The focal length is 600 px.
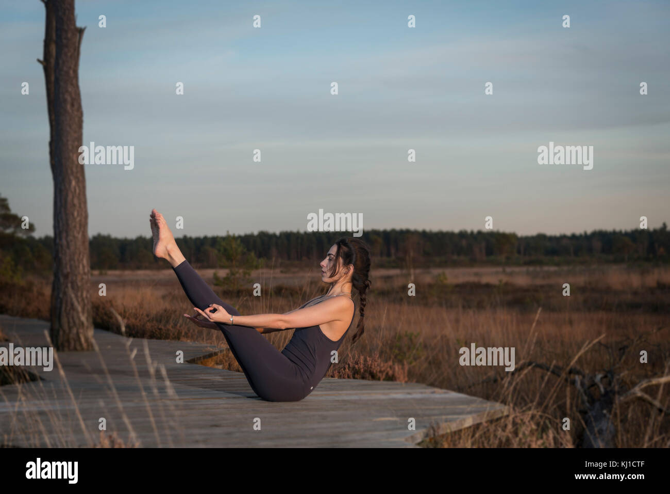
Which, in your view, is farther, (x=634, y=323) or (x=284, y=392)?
(x=634, y=323)

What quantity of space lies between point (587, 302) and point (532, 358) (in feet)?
48.8

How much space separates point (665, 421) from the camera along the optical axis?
6793 mm

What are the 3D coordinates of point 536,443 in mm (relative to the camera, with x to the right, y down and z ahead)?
(1163, 1132, 3479)

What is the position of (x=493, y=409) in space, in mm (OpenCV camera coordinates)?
(983, 1000, 3719)

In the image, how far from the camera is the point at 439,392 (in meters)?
4.29

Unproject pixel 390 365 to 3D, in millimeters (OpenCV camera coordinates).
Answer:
(509, 1083, 5523)

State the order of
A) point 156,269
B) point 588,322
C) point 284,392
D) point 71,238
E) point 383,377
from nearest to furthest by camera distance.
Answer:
1. point 284,392
2. point 383,377
3. point 71,238
4. point 588,322
5. point 156,269

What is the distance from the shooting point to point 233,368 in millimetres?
6109

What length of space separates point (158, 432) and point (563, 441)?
2.30 m

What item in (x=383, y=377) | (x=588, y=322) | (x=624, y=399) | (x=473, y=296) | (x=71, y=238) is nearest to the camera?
(x=624, y=399)

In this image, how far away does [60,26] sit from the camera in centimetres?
741

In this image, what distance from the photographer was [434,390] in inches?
171

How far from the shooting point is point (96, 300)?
36.4 ft

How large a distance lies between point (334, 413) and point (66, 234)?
5.01 metres

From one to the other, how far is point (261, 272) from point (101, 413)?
278 centimetres

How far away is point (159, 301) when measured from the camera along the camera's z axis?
431 inches

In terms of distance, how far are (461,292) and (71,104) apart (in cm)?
2458

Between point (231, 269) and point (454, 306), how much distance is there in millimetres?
9539

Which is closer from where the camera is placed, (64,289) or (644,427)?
(644,427)

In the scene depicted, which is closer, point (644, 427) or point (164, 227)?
point (164, 227)

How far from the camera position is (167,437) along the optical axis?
3066 mm

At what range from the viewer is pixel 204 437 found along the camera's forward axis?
307 cm
